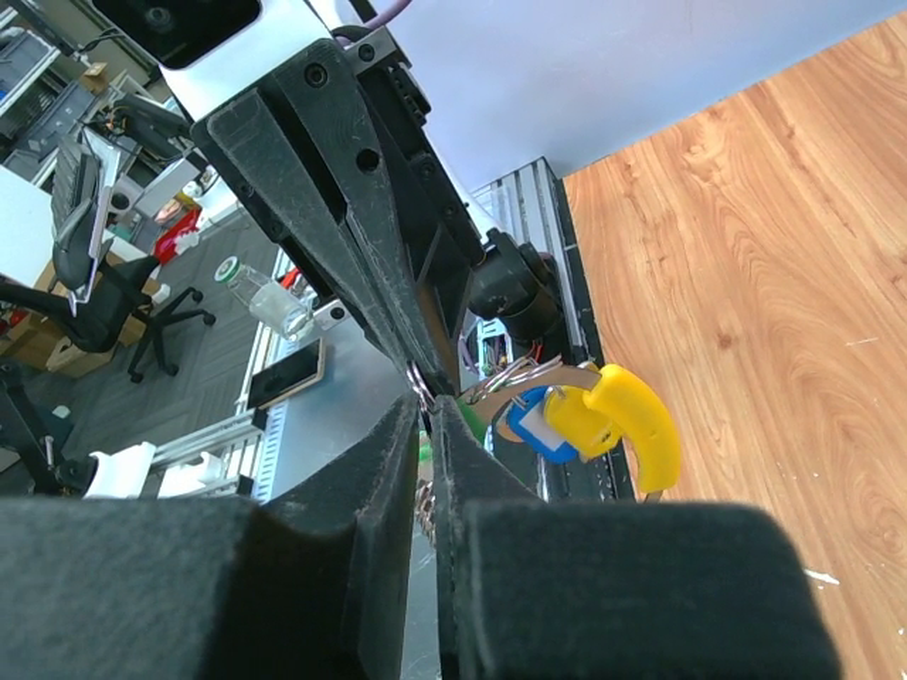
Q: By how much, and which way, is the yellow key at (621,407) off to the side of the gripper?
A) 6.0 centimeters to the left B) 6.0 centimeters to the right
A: B
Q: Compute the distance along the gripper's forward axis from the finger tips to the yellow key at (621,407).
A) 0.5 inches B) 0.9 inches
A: A
